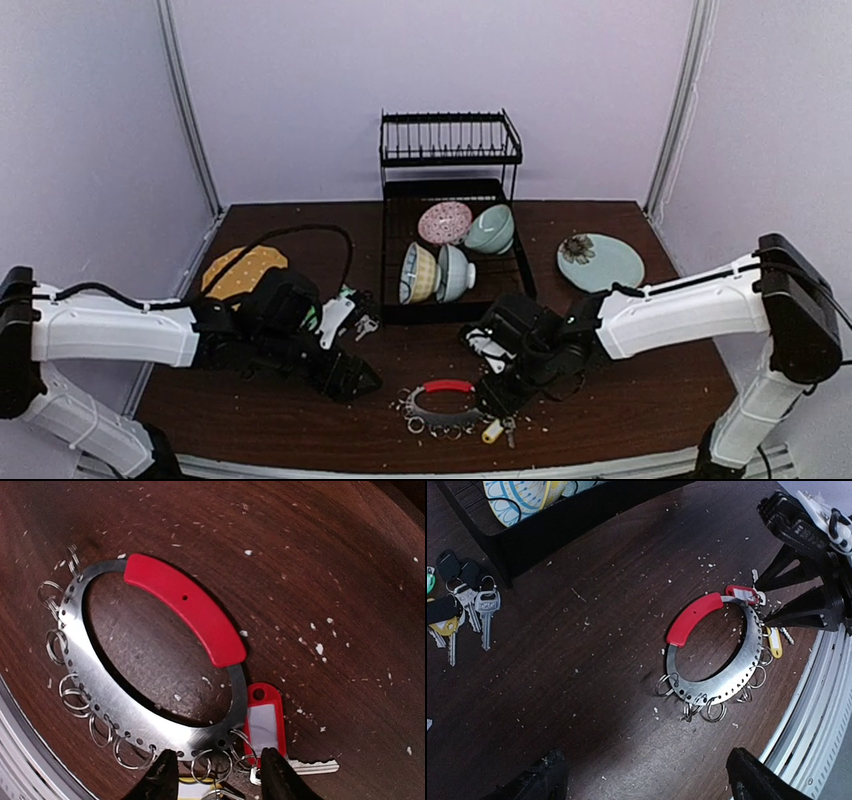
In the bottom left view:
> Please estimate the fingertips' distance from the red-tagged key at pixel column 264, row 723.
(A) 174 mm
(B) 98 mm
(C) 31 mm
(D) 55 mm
C
